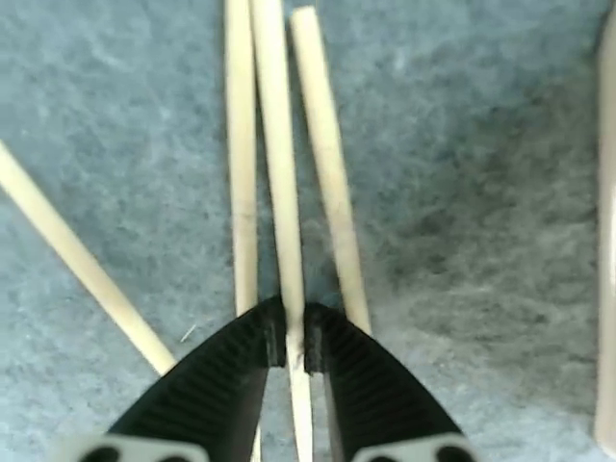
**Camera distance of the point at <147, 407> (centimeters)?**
8.3 cm.

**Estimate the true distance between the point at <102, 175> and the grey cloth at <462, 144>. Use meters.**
0.081 m.

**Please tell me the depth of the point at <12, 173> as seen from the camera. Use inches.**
4.0 in.

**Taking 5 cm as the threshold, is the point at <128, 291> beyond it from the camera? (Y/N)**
Y.

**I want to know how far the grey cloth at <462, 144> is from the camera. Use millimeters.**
92 mm.

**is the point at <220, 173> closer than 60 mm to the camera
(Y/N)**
N.

